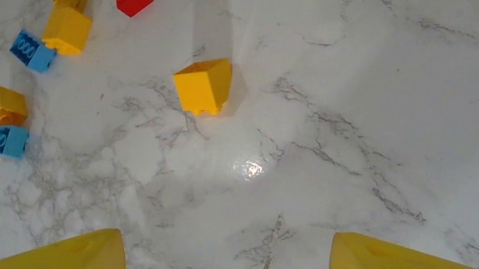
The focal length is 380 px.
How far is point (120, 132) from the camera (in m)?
0.336
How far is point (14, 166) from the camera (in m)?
0.410
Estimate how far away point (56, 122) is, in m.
0.395
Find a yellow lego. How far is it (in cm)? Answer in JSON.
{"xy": [4, 108], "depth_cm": 40.8}
